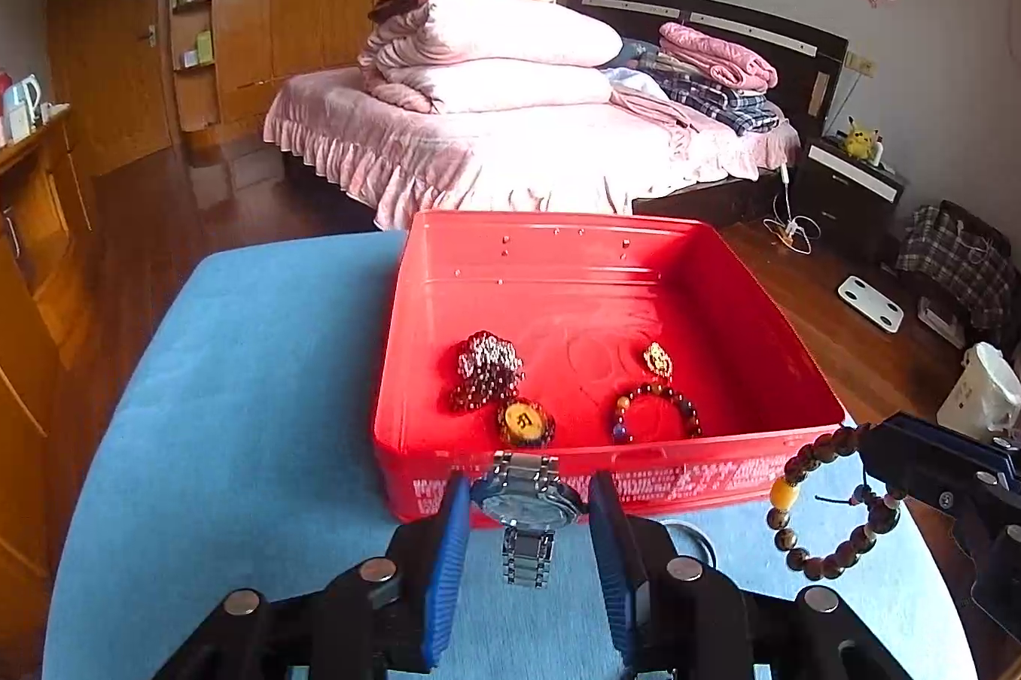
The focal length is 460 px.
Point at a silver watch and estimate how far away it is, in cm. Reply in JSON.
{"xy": [522, 494], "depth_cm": 11.7}
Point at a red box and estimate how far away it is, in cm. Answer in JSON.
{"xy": [581, 290], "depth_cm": 39.3}
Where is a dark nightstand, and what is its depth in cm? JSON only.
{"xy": [849, 195], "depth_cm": 159.7}
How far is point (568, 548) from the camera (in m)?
0.224
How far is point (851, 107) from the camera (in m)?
1.647
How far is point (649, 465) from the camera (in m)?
0.204
